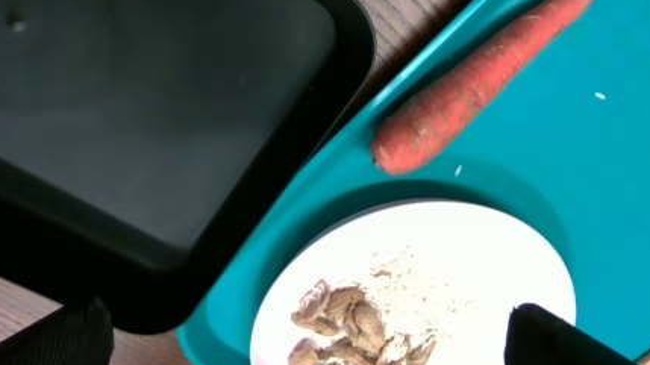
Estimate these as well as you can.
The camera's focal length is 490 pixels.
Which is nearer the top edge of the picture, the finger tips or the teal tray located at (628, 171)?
The teal tray located at (628, 171)

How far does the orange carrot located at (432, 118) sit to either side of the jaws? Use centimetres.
6 centimetres right

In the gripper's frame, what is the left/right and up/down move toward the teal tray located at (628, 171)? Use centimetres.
18 centimetres right and 6 centimetres down

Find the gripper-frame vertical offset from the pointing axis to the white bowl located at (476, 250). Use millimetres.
97 millimetres down

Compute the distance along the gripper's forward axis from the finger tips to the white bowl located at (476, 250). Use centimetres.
Approx. 15 centimetres

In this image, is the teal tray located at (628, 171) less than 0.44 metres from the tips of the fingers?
Yes

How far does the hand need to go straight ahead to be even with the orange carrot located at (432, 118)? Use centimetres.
Approx. 13 centimetres

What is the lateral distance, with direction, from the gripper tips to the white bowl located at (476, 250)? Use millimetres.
91 millimetres right

